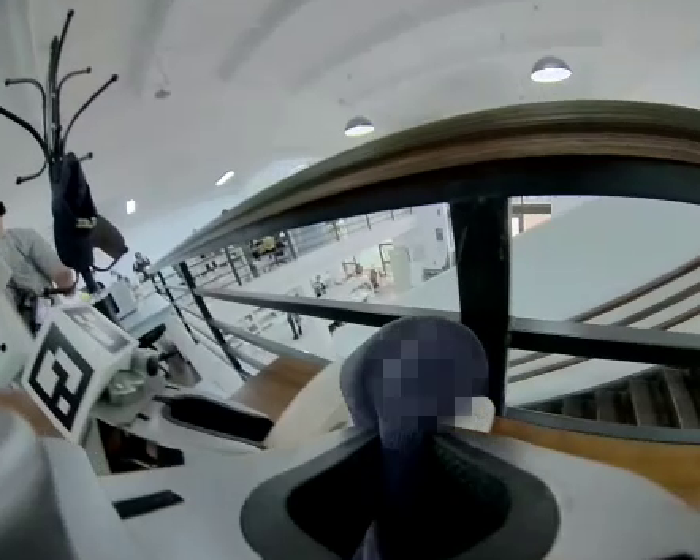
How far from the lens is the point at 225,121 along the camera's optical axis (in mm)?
5345

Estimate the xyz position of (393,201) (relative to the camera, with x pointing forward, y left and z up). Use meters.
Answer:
(0.254, -0.045, 0.086)

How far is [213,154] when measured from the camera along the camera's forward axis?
6.330 m

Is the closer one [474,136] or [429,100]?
[474,136]

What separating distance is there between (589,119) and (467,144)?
9.9cm

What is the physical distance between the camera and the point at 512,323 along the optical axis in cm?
23.5

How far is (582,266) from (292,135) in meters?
7.752

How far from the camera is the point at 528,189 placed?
0.533 ft

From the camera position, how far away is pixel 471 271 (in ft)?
0.776

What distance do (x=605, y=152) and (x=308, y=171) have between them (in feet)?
1.030

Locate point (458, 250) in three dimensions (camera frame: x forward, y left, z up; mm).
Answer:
(238, -114, 33)

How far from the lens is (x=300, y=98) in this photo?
5362mm

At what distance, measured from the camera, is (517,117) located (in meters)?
0.142

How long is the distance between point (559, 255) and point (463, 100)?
6915 mm

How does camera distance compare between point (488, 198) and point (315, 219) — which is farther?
point (315, 219)

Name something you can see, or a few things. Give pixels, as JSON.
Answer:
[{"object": "dark blue cloth", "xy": [409, 421]}]

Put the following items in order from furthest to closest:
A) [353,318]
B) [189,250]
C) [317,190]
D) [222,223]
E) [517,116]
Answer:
[189,250]
[222,223]
[353,318]
[317,190]
[517,116]

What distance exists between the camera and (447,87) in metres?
5.200
